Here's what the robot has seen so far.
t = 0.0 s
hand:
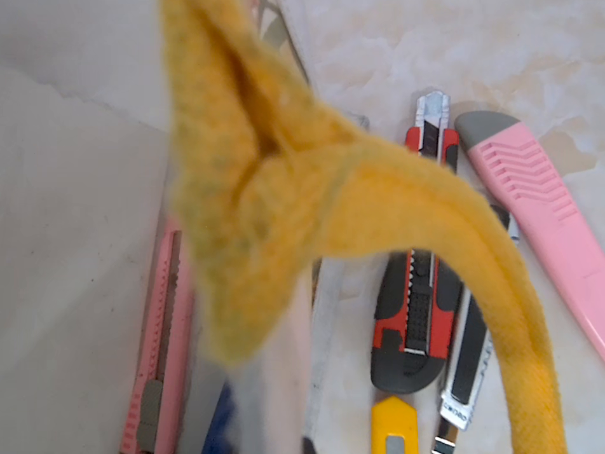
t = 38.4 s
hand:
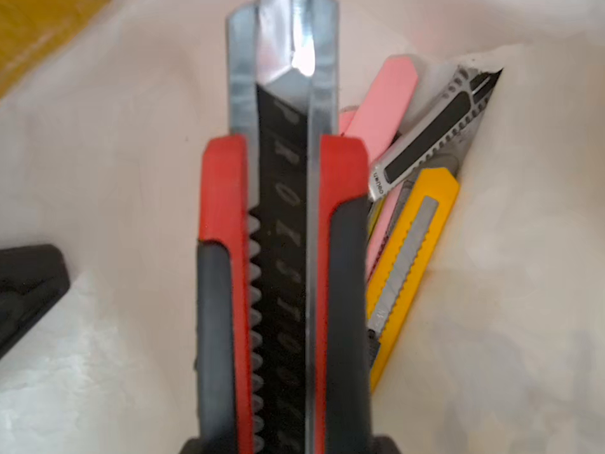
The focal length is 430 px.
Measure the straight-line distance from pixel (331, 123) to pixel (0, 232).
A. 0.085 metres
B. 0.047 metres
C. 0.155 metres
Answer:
A
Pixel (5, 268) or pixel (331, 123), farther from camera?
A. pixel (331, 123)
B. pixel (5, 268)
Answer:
B
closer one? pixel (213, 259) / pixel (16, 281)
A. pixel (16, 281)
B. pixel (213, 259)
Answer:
B
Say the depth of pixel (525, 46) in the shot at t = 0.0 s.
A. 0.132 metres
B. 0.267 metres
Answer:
B
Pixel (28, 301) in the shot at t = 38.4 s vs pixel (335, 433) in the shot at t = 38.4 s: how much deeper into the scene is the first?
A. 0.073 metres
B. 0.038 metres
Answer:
B
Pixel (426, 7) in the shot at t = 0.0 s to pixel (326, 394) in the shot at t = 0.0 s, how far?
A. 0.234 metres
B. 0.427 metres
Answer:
A
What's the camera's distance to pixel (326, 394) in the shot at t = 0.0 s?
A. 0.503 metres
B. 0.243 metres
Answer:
B
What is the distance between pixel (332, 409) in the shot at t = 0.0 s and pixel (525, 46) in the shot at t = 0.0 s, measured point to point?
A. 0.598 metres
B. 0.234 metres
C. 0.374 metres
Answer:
B
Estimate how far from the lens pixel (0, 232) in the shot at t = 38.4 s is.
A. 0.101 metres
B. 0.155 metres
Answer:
A
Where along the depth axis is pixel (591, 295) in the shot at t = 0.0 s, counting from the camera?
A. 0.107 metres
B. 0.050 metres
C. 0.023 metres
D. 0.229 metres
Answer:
D
